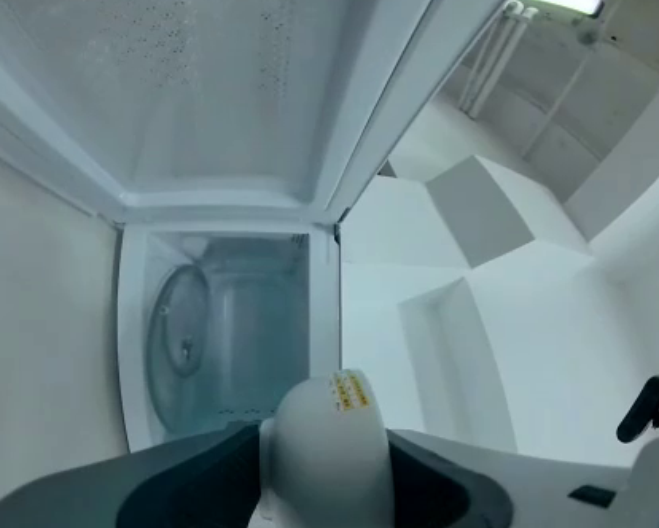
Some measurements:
camera to the round plate at [177, 347] distance pls
Answer in millimetres.
271
I'd like the distance from the camera to the small yellow sticker at [349, 393]. Answer in millimetres.
92
From where this photo was taken, how far away is the spot at [505, 260] (millimetres)?
583
nearer the camera? the spot at [147, 166] or the spot at [118, 412]
spot at [147, 166]
Is the spot at [363, 182] in excess of 400 millimeters from the lens?
no
Is the spot at [494, 388] less than 300 millimeters out from the lens?
no
